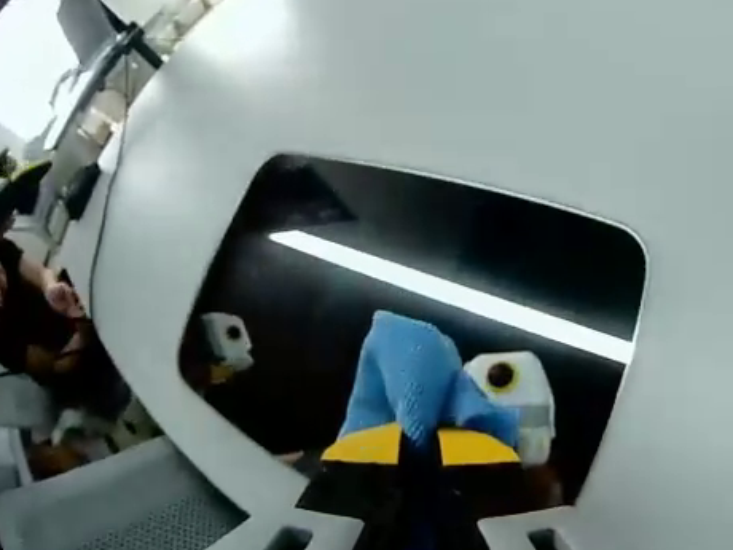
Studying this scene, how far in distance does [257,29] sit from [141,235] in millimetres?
282

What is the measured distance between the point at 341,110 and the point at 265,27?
0.810 ft

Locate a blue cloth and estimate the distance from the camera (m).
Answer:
[411, 378], 0.108 m

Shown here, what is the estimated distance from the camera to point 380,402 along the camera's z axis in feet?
0.394

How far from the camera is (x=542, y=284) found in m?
0.125

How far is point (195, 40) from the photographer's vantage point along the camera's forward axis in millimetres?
427

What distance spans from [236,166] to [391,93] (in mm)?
123

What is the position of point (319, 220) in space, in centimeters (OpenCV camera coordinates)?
(-2.5, -2.9, 17.7)

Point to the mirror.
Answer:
(402,284)

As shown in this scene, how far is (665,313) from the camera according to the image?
10.2 centimetres

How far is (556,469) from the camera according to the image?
0.329ft

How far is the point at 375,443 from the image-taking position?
9.2 cm

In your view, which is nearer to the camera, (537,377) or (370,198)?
(537,377)

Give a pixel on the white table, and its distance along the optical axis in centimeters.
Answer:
(641,77), 13.2 centimeters

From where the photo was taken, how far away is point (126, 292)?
0.824 ft

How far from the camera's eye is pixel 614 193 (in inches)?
4.94

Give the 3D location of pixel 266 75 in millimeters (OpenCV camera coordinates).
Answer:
(-97, -182, 263)

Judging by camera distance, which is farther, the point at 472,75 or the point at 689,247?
the point at 472,75

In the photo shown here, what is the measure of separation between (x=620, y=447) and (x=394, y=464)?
3.89 inches

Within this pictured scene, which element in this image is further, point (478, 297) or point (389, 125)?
point (389, 125)
